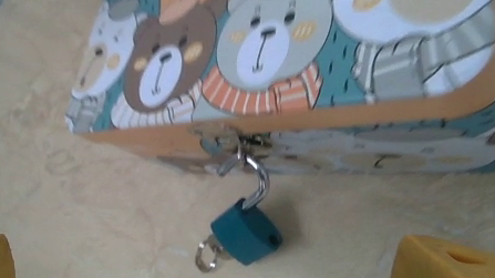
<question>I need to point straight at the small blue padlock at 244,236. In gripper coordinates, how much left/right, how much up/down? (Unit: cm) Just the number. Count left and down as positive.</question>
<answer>(-1.7, 5.5)</answer>
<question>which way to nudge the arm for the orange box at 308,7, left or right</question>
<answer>right</answer>
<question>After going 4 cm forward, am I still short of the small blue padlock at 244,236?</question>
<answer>Yep.</answer>
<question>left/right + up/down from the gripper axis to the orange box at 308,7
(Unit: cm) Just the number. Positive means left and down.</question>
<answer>(-3.3, -3.6)</answer>
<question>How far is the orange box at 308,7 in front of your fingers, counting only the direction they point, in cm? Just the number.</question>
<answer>6.7</answer>
